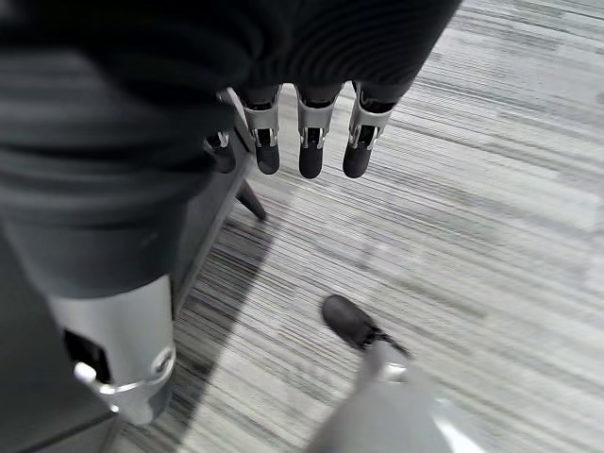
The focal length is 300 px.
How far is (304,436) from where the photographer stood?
52.3 cm

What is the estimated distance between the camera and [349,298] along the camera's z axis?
1.879ft

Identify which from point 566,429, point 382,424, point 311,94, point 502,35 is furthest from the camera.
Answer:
point 502,35

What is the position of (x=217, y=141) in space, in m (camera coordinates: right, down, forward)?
(-0.034, -0.048, 0.145)

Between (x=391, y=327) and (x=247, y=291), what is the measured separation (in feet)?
0.931

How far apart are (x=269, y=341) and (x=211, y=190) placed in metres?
0.346

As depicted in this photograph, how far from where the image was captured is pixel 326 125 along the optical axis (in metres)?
0.152

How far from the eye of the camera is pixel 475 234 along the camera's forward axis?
0.566 m

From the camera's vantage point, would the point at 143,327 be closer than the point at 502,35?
Yes

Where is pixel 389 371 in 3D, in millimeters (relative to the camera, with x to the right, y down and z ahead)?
(87, 113, 258)

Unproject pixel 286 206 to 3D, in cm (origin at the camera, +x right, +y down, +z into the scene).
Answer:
(-0.2, -7.3, 65.0)

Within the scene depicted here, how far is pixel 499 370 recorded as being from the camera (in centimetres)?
50.0

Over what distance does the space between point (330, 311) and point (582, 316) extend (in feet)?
1.379

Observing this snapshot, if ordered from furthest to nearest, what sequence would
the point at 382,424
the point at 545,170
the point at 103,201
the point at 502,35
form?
the point at 502,35 > the point at 545,170 > the point at 382,424 > the point at 103,201

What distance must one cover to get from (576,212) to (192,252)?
67.2 centimetres

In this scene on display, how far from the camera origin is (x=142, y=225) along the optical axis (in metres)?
0.061

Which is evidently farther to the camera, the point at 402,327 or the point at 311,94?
the point at 402,327

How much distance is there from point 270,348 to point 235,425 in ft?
0.481

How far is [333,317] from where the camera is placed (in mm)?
550

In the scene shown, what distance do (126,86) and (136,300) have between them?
0.047 m

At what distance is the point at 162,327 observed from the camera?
0.086 meters

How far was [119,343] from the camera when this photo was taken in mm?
75

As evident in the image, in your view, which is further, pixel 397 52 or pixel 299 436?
pixel 299 436
